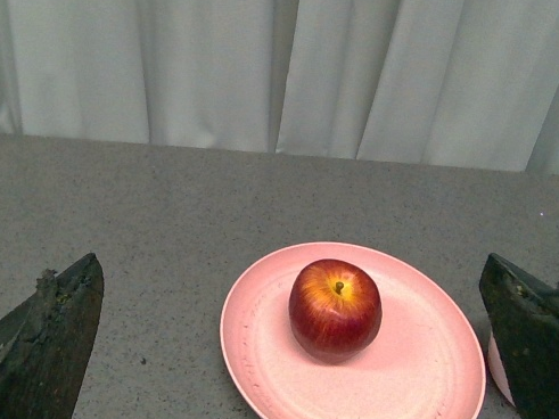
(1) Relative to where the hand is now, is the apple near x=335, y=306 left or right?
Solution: Right, judging by the image.
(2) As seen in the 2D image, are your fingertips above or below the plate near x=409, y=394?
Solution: The fingertips appear above the plate near x=409, y=394 in the 2D image.
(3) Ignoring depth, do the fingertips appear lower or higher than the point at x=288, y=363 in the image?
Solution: The fingertips are higher in the image.
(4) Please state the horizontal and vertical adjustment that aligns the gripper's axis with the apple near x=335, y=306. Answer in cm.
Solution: To center the apple near x=335, y=306 on the tool axis, the gripper moves 6.2 cm to the right and 19.8 cm down.
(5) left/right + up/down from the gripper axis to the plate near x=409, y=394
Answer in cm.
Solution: It's 12.6 cm to the right and 27.0 cm down.
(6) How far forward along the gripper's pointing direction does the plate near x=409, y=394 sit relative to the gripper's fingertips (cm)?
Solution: Approx. 15.8 cm.
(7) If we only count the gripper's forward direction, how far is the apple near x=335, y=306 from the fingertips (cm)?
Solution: It's 18.7 cm.
